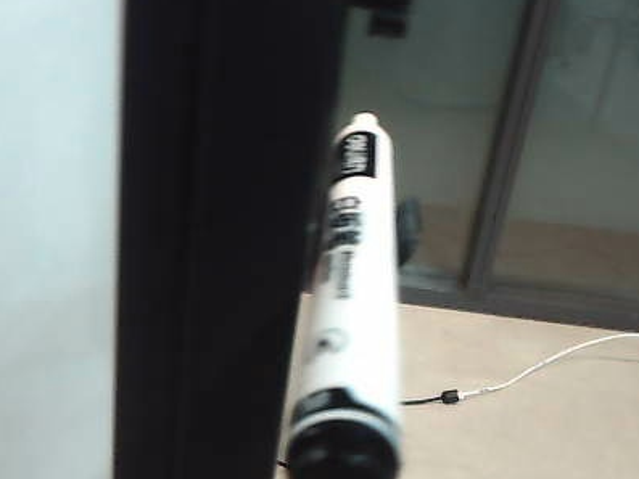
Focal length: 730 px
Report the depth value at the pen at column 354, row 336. It's about 0.100 metres away.
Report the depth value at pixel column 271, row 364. It's about 0.138 metres away.
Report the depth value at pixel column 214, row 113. It's about 0.119 metres away.
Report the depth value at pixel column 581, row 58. It's about 1.338 metres away.
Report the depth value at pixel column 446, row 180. It's about 1.458 metres away.
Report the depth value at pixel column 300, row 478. It's about 0.085 metres away.
